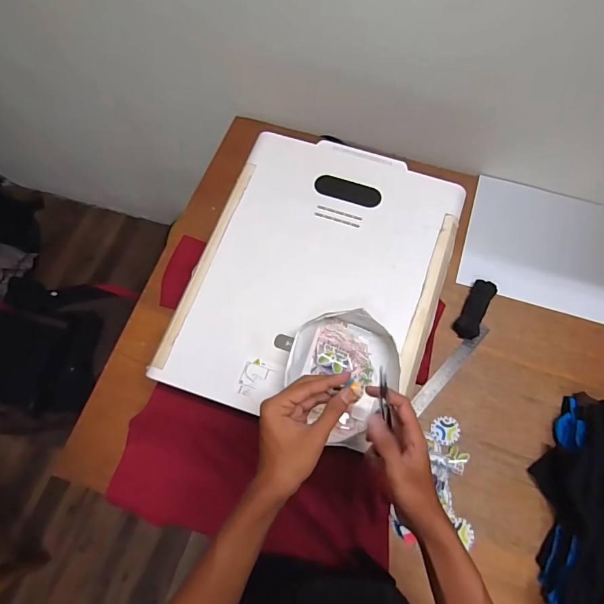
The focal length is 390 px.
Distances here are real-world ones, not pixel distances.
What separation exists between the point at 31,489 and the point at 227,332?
1341mm

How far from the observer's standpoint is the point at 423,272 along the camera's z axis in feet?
2.158

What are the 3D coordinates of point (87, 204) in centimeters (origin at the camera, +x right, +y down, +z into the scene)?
(-104.9, -47.0, 203.8)

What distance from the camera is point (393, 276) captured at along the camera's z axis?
0.667m

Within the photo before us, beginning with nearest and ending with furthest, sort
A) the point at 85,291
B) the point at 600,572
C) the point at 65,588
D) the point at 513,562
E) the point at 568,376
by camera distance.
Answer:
1. the point at 600,572
2. the point at 513,562
3. the point at 568,376
4. the point at 85,291
5. the point at 65,588

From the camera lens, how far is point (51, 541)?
1.357m

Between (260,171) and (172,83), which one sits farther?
(172,83)

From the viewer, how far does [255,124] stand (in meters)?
1.041

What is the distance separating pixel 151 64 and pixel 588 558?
93.91 inches

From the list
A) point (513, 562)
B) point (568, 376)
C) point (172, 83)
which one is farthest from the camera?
point (172, 83)

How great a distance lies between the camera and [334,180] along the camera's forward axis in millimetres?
733

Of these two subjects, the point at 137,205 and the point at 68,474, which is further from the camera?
the point at 137,205

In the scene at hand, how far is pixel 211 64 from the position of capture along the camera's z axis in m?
2.062

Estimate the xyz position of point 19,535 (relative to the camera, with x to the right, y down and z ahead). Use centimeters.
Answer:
(-103.3, 85.6, 142.2)

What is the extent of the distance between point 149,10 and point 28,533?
2212 mm

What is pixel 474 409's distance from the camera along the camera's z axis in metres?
0.737

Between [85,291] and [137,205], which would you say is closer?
[85,291]

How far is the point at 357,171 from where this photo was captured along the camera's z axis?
0.737 meters

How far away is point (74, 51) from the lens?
1.882m

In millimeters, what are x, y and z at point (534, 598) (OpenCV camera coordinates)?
(392, 501, 604)

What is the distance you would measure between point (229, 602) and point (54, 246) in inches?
76.98

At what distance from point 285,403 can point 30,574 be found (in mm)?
1574

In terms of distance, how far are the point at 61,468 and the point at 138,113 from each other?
1.792m
